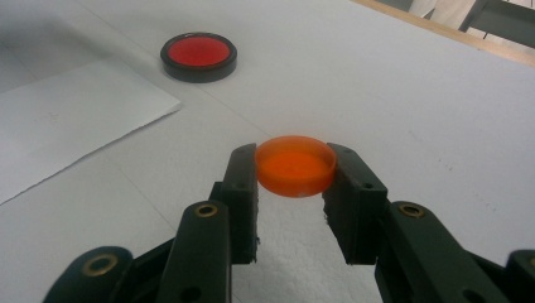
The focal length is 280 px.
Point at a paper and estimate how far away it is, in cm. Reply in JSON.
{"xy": [70, 112], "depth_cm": 20.1}
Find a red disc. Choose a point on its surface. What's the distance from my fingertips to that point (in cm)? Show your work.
Where the fingertips would meet: at (288, 167), depth: about 11.2 cm
Red disc: at (197, 51), depth: about 25.1 cm
Ahead = object depth - fingertip depth = 25.1 - 11.2 = 13.9 cm
Right of the fingertips: about -7.3 cm
Down from the fingertips: about -9.8 cm
Distance = sqrt(ahead^2 + right^2 + down^2) = sqrt(13.9^2 + (-7.3)^2 + (-9.8)^2) = 18.5 cm
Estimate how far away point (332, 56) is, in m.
0.289
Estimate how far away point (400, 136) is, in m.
0.214
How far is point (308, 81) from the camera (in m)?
0.254
